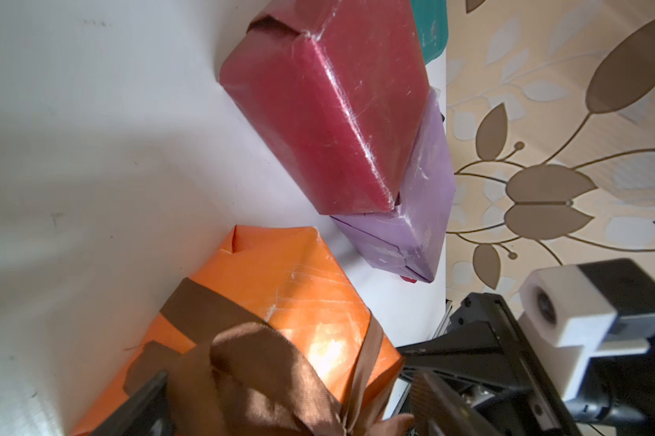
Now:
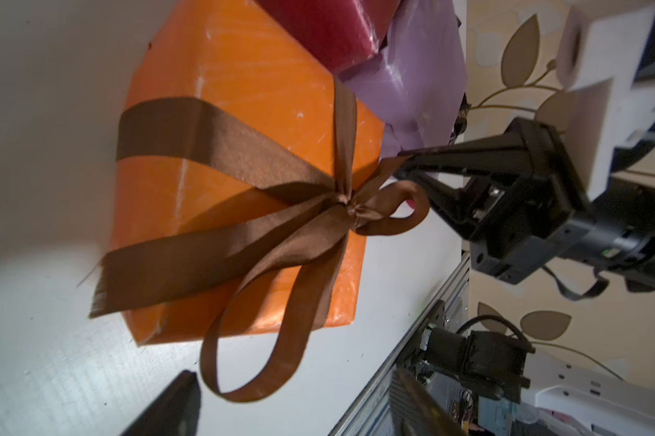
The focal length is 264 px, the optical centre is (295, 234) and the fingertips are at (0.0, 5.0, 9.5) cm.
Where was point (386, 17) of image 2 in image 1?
[399, 180]
